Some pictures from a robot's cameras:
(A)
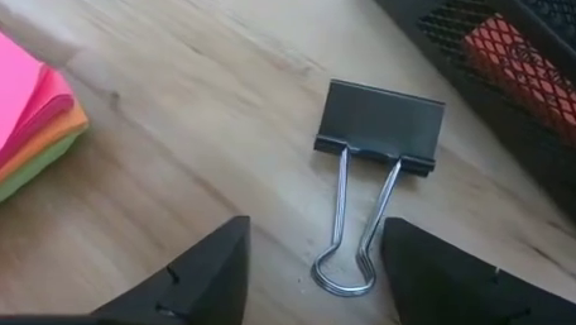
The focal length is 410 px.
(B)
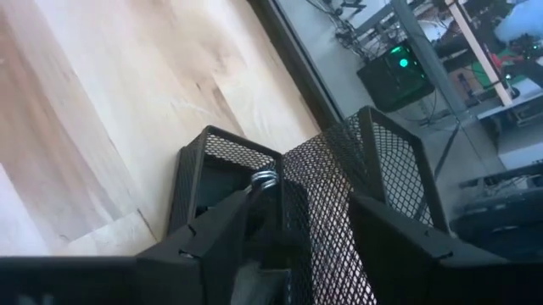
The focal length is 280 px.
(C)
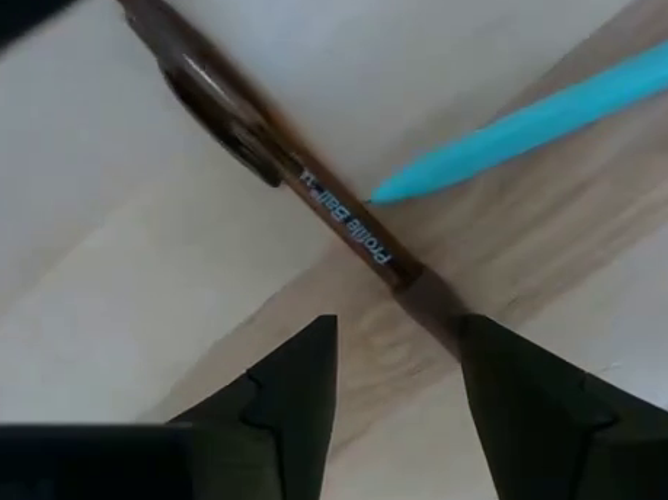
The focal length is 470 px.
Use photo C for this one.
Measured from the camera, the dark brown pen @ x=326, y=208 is 11.3 centimeters away.
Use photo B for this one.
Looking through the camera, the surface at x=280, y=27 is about 27.4 centimeters away.
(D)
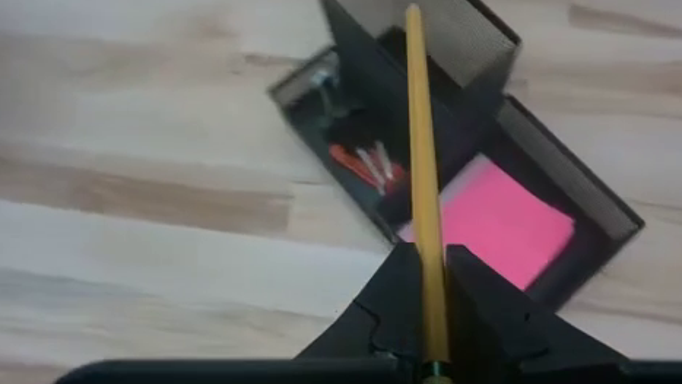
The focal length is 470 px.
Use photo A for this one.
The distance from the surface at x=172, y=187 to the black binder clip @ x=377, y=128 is 6.1 centimeters.
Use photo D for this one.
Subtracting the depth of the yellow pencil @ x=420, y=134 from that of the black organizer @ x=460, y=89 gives 8.8 centimeters.
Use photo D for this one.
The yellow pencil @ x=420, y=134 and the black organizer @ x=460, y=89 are 10.1 centimeters apart.
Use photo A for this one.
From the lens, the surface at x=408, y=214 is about 11.6 centimeters away.
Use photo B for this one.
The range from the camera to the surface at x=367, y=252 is 9.1 centimeters.
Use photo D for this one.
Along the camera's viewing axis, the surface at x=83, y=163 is 34.8 centimeters out.
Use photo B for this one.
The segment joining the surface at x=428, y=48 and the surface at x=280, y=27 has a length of 242.9 centimeters.
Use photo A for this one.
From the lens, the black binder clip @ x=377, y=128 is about 11.8 centimeters away.
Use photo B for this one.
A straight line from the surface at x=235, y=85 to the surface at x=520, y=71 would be 293.8 centimeters long.
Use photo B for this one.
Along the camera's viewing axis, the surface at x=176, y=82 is 18.7 centimeters out.
